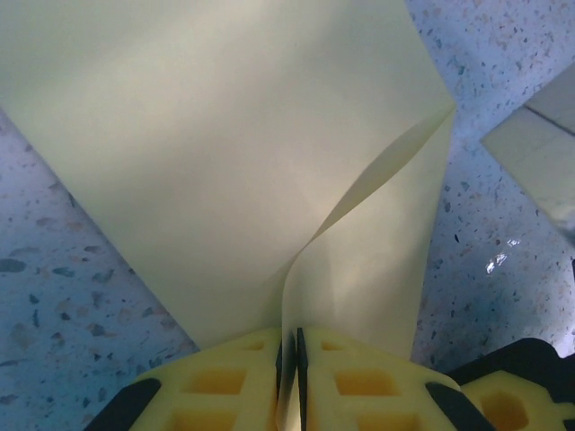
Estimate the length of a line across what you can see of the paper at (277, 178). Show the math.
Physical size ≈ 10.1 cm
Edges: (60, 178), (441, 178)
Size in pixels = 441 − 60 = 381 px
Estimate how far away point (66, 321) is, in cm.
7.4
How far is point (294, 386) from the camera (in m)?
0.089
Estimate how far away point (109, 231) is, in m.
0.076
